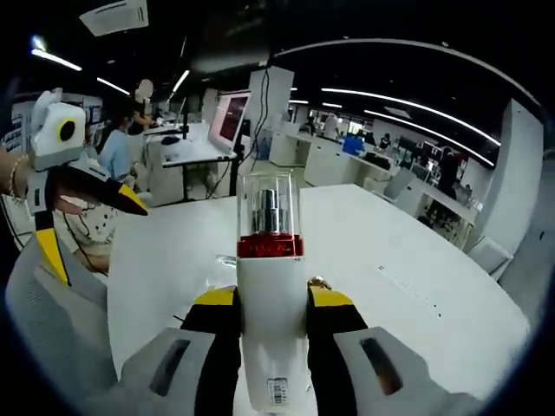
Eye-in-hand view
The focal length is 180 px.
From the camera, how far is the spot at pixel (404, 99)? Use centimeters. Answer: Roughly 324.5 centimeters.
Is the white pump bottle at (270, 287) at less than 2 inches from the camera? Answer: No
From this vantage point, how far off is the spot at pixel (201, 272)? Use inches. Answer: 12.8 inches from the camera.
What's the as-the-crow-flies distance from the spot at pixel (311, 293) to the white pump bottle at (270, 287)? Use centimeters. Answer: Looks like 2.7 centimeters.
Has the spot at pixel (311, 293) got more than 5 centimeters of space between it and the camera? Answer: Yes
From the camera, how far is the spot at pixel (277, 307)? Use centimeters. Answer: The depth is 8.6 centimeters.
